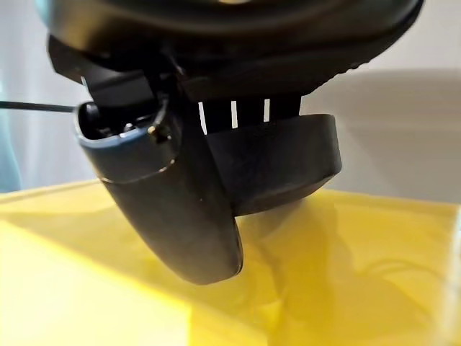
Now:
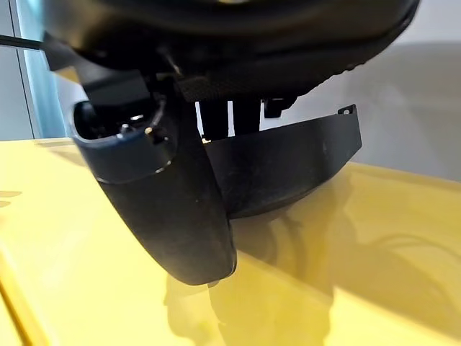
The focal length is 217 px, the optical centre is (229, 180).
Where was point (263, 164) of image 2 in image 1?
moved
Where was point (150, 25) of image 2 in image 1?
on the gripper
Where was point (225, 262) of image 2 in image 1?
on the gripper
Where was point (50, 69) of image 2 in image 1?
on the gripper
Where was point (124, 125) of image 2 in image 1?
on the gripper
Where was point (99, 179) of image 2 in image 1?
on the gripper
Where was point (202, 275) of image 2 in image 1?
on the gripper
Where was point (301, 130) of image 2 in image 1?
on the gripper
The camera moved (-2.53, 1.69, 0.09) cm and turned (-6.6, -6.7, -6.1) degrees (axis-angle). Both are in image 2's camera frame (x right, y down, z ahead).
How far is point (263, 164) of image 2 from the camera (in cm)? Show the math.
In image 1: it moved, so can't triangulate
Estimated depth ≈ 8.6 cm
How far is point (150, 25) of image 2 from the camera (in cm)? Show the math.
In image 1: it moves with the camera, so can't triangulate
Estimated depth ≈ 4.6 cm
